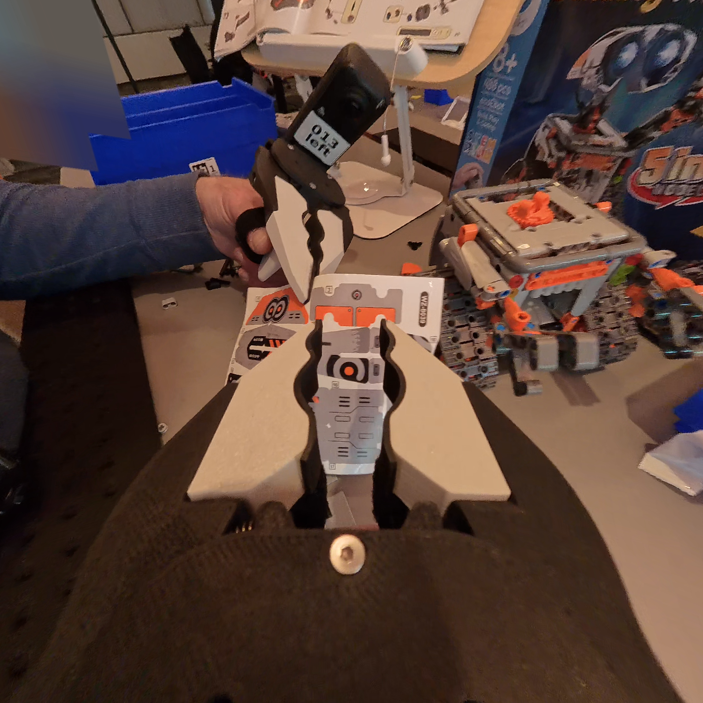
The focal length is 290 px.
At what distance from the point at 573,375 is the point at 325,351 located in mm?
220

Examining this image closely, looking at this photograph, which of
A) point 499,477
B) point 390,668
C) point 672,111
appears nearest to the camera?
point 390,668

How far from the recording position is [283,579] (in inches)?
1.83

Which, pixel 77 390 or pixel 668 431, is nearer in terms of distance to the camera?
pixel 668 431

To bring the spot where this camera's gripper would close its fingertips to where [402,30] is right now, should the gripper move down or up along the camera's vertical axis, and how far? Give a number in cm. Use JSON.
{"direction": "up", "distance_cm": 28.9}

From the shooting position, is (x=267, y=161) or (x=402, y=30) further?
(x=402, y=30)

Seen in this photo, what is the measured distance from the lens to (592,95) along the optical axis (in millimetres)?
247

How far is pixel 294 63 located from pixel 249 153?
0.191m

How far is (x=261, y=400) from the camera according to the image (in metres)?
0.086

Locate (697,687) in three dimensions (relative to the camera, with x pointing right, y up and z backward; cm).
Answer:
(16.6, -16.2, -14.2)

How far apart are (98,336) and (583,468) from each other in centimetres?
42.0

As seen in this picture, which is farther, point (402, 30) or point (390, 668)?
point (402, 30)

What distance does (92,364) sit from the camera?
0.845 ft

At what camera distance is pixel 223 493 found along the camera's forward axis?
6.3 centimetres

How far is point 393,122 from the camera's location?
68.5 cm

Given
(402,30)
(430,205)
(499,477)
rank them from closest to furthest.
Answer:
(499,477)
(402,30)
(430,205)

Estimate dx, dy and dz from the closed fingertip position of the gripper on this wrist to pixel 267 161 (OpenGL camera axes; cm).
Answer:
(-6.3, 12.6, -6.6)

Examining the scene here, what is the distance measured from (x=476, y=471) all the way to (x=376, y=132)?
0.770 meters

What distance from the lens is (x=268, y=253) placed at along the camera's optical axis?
0.747ft

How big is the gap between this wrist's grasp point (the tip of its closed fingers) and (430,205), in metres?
0.364

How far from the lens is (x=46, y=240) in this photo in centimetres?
27.5

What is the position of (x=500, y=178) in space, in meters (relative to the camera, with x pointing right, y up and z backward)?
(0.175, 0.202, -0.346)

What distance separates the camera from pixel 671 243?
0.764 ft

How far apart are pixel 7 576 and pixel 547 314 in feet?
1.279

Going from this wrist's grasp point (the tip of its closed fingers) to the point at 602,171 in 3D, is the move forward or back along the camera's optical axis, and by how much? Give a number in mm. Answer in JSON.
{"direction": "forward", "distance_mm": 104}

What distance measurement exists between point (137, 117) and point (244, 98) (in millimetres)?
198

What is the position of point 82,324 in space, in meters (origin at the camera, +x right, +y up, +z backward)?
(-0.264, 0.027, -0.289)
